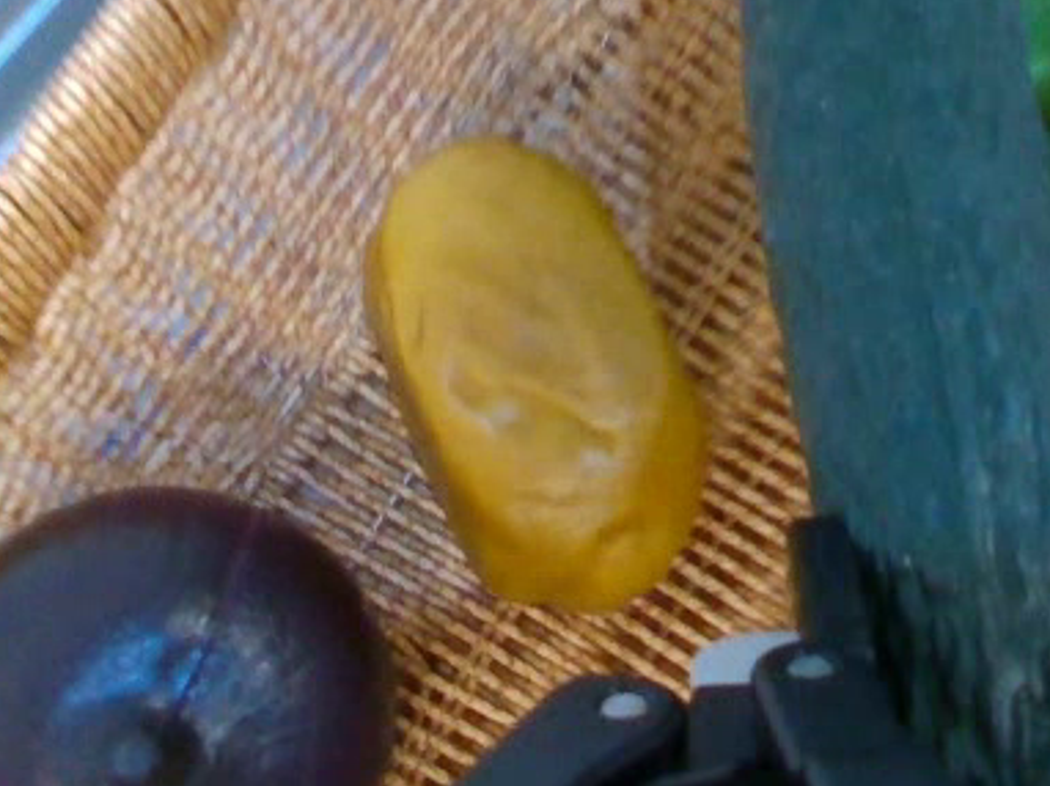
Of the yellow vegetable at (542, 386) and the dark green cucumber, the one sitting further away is the yellow vegetable.
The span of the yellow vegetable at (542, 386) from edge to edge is 48mm.
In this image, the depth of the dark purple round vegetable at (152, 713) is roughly 271mm.
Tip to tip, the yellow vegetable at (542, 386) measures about 88mm.
